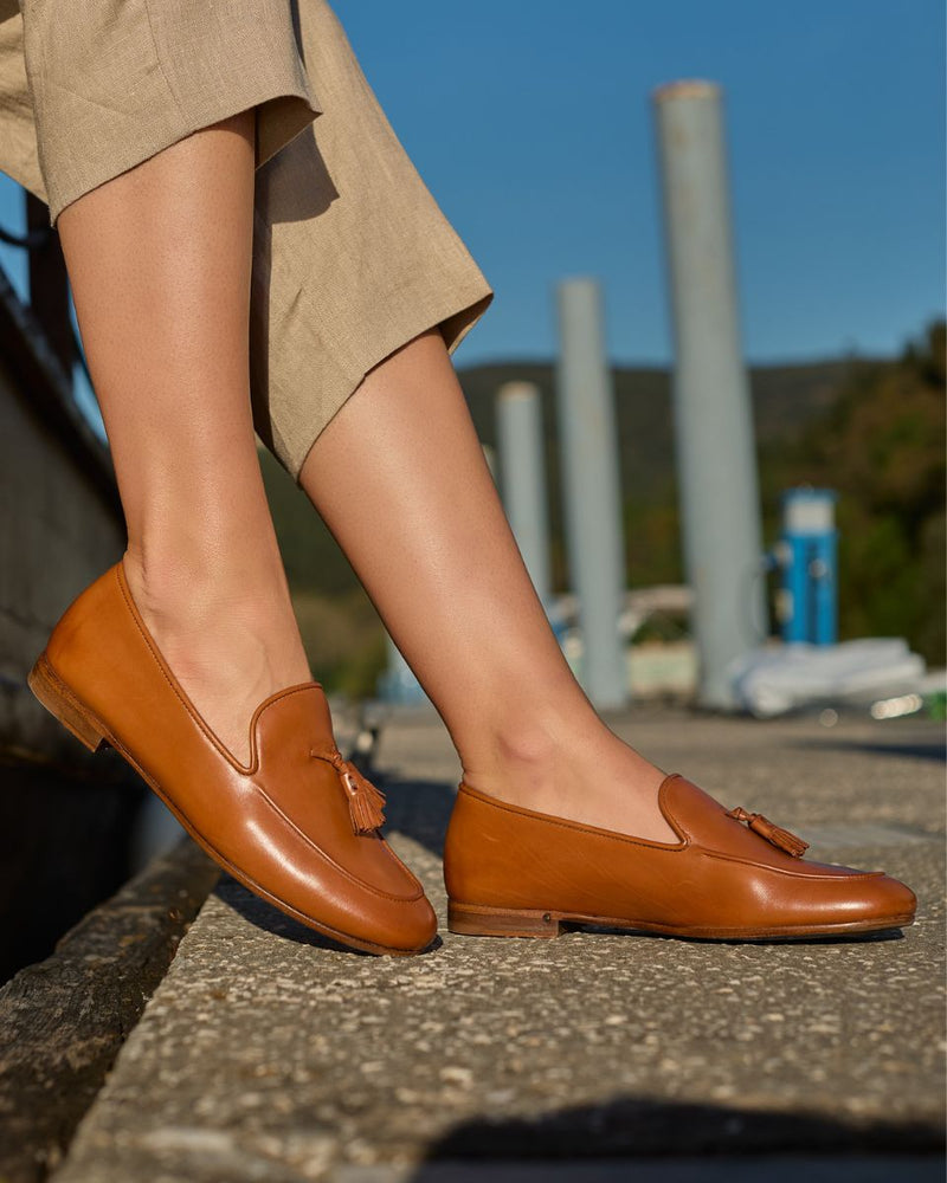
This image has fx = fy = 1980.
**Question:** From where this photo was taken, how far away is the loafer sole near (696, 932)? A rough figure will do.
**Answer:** I'd say 106 cm.

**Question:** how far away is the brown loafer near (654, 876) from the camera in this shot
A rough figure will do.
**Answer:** That's 106 cm.

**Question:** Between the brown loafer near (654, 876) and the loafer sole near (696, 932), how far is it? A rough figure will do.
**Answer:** Straight line: 4 cm.

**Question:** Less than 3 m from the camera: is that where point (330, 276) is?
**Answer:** Yep

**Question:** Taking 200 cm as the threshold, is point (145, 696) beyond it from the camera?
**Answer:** Nope

